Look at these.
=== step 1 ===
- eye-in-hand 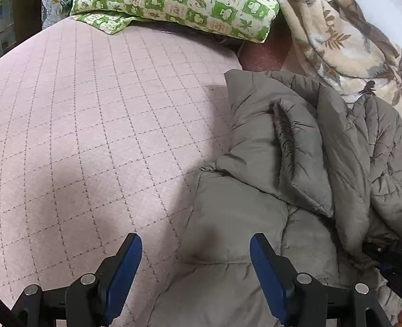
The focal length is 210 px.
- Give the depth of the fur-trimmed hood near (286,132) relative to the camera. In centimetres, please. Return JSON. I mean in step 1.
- {"result_cm": 21.4}
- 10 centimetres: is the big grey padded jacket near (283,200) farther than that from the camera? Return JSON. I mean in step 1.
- {"result": true}
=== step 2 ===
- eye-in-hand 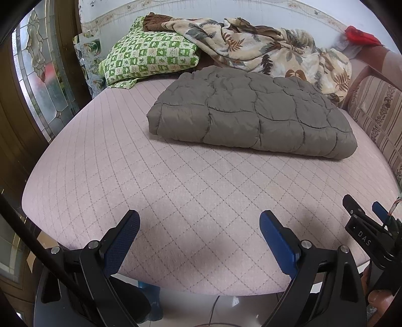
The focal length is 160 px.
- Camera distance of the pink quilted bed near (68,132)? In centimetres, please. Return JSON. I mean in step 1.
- {"result_cm": 21.5}
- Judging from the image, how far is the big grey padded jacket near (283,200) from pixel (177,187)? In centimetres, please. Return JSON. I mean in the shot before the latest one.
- {"result_cm": 11.3}
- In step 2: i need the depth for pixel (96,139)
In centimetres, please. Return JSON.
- {"result_cm": 37.3}
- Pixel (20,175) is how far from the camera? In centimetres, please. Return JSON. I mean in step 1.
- {"result_cm": 16.4}
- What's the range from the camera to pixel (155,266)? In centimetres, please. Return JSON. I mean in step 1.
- {"result_cm": 16.4}
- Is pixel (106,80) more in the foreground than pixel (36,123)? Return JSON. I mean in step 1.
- {"result": false}
